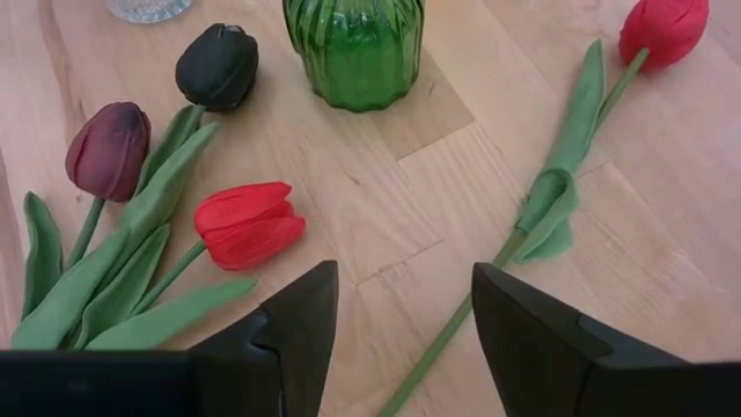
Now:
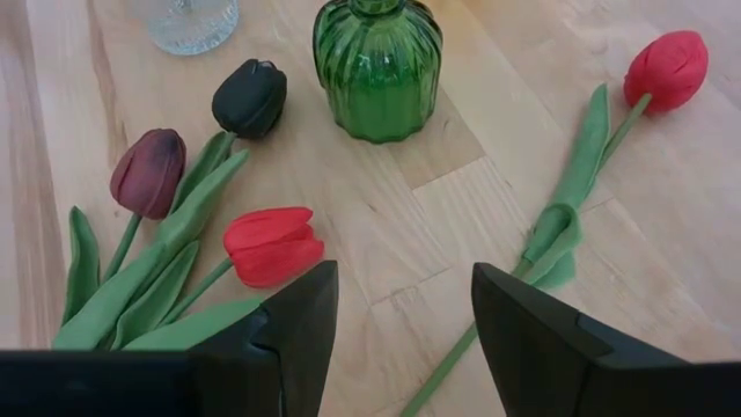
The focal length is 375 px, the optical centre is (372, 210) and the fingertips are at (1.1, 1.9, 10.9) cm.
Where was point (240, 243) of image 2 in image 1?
[212, 223]
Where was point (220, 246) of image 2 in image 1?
[191, 227]
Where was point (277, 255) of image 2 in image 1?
[254, 235]
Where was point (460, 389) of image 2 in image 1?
[454, 366]
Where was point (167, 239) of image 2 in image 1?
[133, 222]
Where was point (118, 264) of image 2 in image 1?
[82, 251]
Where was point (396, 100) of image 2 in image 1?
[377, 62]
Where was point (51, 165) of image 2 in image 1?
[3, 147]
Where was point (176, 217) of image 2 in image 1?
[142, 198]
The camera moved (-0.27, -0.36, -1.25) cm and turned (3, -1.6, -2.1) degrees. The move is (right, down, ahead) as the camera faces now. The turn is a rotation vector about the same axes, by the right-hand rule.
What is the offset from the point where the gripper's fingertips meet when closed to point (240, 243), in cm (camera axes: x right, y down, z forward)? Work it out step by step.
Match in image 1: (212, 223)
Lens distortion: small
Corrected for the turn = (212, 223) rotated by (-3, 1.6, 2.1) degrees = (223, 237)
Parallax in x = 223 - 240 = -17 px
Pixels from centre = 223 - 372 = -149 px
Depth = (focal length × move right - pixels from centre × move ahead) / parallax = (375 × (-0.27) - (-149) × (-1.25)) / (-17) = (-101.25 - 186.25) / (-17) = -287.5 / (-17) = 16.9 cm
Right of the camera = (x - centre x) × depth / focal length = (240 - 372) × 16.9 / 375 = -5.9 cm
Down from the camera = (y - centre y) × depth / focal length = (243 - 210) × 16.9 / 375 = 1.5 cm
Offset = (right, down, depth) - fingertips = (-5.9, 1.5, 16.9) - (1.1, 1.9, 10.9) = (-7.0, -0.4, 6.0) cm
If I closed now, would that point be between the fingertips? no
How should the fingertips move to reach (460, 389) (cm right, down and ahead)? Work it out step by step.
Match in image 1: (454, 366)
Lens distortion: small
Corrected for the turn = (454, 366) rotated by (-3, 1.6, 2.1) degrees = (461, 394)
Parallax in y = 394 - 389 = 5 px, too small to triangulate
Depth by eye ≈ 16.5 cm
Right of the camera = (x - centre x) × depth / focal length = (460 - 372) × 16.5 / 375 = 3.9 cm
Down from the camera = (y - centre y) × depth / focal length = (389 - 210) × 16.5 / 375 = 7.9 cm
Offset = (right, down, depth) - fingertips = (3.9, 7.9, 16.5) - (1.1, 1.9, 10.9) = (2.8, 6.0, 5.6) cm
If I closed now, would that point be between the fingertips? no
